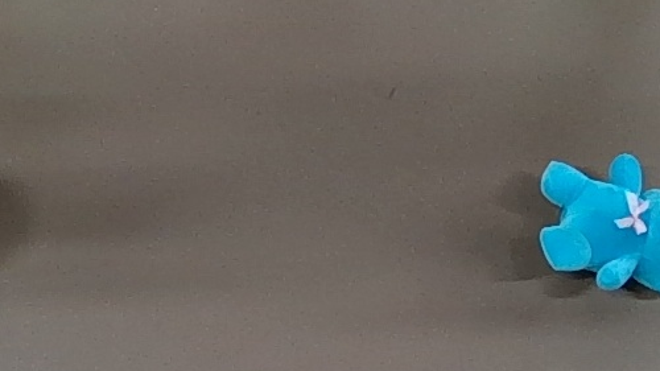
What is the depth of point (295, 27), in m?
1.232
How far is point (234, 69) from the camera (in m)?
1.212
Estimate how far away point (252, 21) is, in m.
1.235
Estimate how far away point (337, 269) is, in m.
1.108
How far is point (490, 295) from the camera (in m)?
1.095
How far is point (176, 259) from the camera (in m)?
1.117
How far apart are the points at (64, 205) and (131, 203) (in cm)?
8.9
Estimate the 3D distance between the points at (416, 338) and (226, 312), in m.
0.238
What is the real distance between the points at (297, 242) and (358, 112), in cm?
20.4
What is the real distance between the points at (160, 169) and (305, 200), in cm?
19.9
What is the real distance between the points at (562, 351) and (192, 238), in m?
0.485
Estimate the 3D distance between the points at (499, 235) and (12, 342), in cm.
62.9
